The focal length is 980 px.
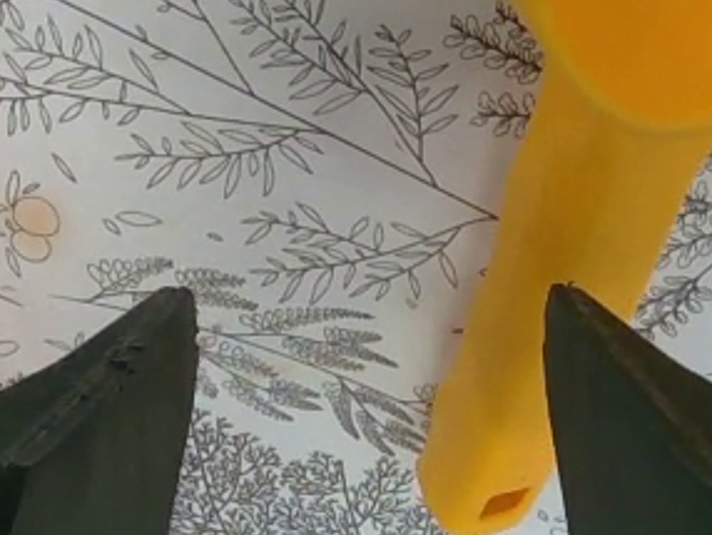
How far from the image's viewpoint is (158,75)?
18.7cm

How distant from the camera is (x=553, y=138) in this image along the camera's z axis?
0.173 m

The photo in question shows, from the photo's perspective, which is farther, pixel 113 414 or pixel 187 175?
pixel 187 175

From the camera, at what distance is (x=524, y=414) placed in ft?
0.662

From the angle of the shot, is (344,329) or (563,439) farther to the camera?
(344,329)

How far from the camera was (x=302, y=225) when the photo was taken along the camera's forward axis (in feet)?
0.664

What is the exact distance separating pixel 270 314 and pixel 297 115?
0.158ft

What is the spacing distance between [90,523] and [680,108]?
109 mm

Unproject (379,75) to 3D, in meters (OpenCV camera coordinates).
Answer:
(0.005, -0.036, 0.183)

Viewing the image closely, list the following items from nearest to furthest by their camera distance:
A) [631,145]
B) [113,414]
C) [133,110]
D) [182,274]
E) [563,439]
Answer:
[113,414]
[563,439]
[631,145]
[133,110]
[182,274]

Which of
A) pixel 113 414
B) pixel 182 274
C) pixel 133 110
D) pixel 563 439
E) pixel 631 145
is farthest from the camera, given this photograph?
pixel 182 274

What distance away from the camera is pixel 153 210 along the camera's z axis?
8.01 inches

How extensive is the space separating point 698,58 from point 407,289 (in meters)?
0.082

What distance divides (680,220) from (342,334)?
0.248 feet

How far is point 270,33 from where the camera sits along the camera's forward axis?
0.181m

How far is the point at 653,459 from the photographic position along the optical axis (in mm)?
91

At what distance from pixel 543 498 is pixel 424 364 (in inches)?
1.93

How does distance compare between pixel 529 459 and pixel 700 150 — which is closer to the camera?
pixel 700 150

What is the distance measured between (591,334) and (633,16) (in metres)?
0.054

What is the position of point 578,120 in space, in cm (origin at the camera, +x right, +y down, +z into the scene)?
(3.8, -2.5, 16.6)

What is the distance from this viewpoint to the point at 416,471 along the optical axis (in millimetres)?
235

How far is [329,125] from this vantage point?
0.190 metres

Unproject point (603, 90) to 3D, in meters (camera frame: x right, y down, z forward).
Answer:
(0.039, -0.028, 0.151)
